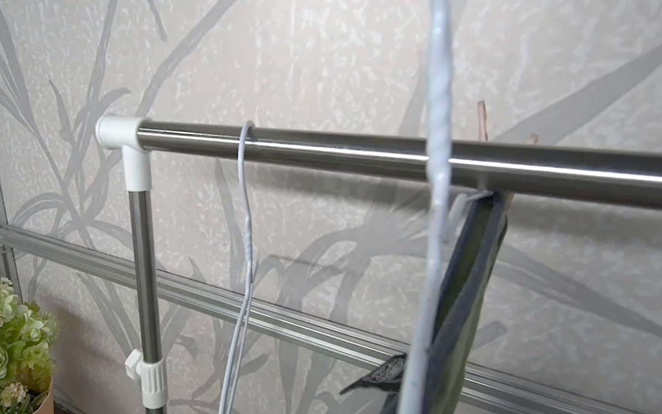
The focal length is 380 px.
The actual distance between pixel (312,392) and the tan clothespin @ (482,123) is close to 405 millimetres.
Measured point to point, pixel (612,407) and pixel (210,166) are 521 millimetres apart.
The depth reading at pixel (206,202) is 543 millimetres.
